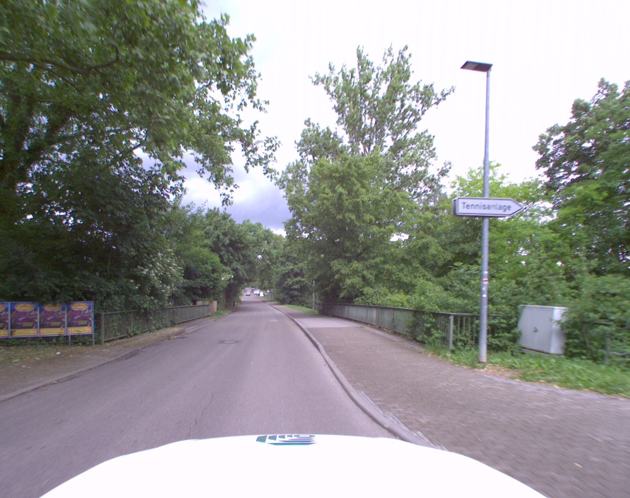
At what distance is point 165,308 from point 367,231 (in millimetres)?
13185

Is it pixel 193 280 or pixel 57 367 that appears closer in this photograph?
pixel 57 367

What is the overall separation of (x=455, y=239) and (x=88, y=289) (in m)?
27.3

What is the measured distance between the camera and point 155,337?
12742mm

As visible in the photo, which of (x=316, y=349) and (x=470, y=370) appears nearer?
(x=470, y=370)

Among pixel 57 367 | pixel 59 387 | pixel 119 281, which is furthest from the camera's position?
pixel 119 281

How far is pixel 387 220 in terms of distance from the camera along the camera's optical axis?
28.5m

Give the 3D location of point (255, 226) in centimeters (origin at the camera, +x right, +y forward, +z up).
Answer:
(-1281, 7556, 433)

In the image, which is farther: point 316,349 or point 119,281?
point 119,281

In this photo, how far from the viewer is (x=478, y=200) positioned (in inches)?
311

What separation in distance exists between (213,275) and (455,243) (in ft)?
64.9

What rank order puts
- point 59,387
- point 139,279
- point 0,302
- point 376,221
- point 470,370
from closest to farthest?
point 59,387, point 470,370, point 0,302, point 139,279, point 376,221

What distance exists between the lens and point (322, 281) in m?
25.7

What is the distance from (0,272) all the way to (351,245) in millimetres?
17701

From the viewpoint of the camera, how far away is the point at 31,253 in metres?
10.3

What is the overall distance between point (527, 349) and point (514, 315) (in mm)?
871

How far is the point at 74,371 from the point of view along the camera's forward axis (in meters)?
7.10

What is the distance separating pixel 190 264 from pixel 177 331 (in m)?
11.0

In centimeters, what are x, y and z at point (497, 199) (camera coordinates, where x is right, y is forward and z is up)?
(364, 795, 94)

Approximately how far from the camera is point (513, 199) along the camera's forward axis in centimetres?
801

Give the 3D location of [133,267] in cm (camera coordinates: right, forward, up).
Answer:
(-680, 1293, -67)

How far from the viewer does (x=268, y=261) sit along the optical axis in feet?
238

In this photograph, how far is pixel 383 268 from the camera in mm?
23567
